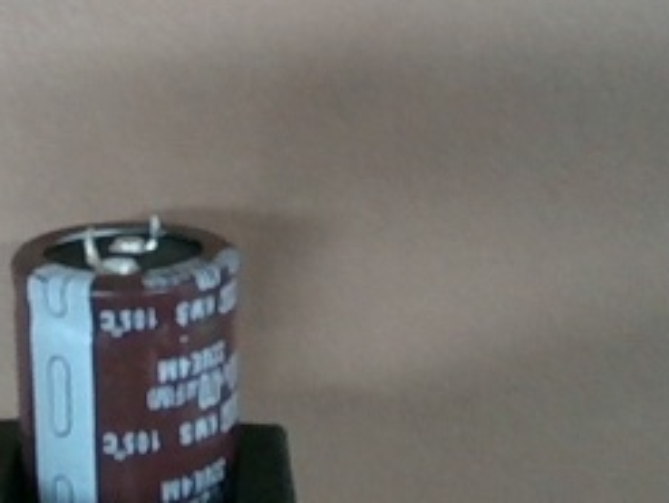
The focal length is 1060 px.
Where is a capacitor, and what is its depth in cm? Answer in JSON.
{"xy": [129, 371], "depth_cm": 12.7}
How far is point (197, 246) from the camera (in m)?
0.14
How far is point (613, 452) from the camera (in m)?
0.18
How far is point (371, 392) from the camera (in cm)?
17.6
